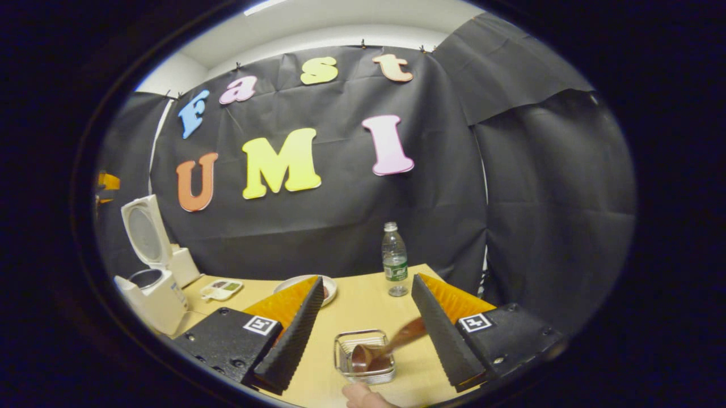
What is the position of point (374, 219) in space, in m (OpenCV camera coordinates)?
(0.046, 0.049, 0.694)

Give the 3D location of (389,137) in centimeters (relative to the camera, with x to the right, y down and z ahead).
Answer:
(10.7, -32.2, 67.1)

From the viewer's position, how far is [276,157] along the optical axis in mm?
670

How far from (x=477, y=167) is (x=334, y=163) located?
641 mm

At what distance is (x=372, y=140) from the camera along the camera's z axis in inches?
26.63

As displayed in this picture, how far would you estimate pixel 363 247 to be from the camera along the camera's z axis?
69.5cm

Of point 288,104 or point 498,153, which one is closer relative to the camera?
point 498,153

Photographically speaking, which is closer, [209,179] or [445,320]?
[445,320]

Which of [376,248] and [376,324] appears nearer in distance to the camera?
[376,324]

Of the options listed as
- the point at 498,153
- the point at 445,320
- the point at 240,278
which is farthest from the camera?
the point at 240,278

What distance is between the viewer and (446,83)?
664 millimetres

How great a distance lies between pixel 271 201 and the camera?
66.9cm

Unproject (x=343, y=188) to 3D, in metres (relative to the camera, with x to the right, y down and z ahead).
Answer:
(-0.070, -0.083, 0.679)

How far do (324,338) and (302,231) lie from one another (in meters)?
0.464

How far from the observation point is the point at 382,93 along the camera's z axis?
678 millimetres

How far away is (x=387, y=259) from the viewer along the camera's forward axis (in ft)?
1.382

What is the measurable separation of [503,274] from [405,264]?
2.040 feet

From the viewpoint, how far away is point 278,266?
663mm

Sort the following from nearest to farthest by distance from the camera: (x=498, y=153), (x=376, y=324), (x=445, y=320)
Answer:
(x=445, y=320) < (x=376, y=324) < (x=498, y=153)

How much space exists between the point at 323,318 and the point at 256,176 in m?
0.649

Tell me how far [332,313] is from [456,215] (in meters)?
0.658

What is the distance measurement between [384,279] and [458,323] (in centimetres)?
52.2

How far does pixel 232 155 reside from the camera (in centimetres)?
63.4
